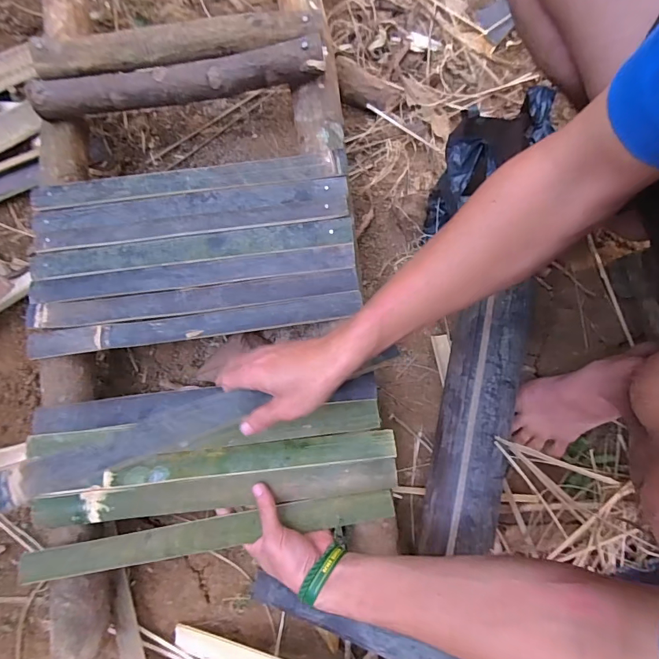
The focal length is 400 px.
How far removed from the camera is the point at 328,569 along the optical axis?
1.337 feet

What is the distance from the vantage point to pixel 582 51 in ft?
1.187

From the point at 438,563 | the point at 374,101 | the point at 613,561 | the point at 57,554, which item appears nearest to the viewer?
the point at 438,563

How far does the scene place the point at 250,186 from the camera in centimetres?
51.2

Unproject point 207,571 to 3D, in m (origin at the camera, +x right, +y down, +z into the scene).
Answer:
(-0.162, 0.323, 0.534)

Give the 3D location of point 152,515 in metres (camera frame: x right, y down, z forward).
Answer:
(-0.199, 0.209, 0.450)

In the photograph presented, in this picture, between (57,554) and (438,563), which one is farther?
(57,554)

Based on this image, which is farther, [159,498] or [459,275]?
[159,498]

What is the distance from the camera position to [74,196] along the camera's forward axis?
0.520 meters

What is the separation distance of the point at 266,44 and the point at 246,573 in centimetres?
69.2

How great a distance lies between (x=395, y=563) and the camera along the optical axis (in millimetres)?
392

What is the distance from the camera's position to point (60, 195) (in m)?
0.523

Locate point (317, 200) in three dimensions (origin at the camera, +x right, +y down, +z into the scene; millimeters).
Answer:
(-16, -164, 508)

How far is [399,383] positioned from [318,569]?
26.1cm

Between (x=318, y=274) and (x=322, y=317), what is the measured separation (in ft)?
0.176

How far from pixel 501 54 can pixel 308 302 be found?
56.0 centimetres

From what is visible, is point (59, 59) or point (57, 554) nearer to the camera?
point (57, 554)

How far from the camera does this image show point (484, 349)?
1.565ft

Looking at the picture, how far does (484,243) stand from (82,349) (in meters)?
0.463

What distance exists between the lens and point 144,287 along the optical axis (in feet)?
1.625

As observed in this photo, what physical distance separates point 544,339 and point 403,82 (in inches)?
18.29

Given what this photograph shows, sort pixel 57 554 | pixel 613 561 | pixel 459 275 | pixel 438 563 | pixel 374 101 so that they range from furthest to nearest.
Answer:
pixel 374 101 > pixel 613 561 > pixel 57 554 > pixel 438 563 > pixel 459 275

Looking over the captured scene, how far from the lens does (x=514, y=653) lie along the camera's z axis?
29.5 cm
